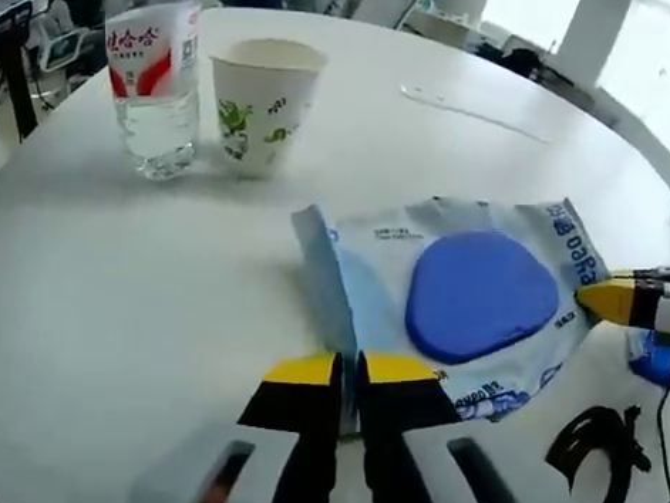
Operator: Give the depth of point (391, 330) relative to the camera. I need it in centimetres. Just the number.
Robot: 13.9
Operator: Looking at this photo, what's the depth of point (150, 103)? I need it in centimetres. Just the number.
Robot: 13.1
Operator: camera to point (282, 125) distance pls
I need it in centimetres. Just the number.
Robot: 16.7
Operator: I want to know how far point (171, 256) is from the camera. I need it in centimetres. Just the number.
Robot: 14.9
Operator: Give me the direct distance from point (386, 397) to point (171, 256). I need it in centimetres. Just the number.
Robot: 13.1
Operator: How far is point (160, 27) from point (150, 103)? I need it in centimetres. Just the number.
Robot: 4.4
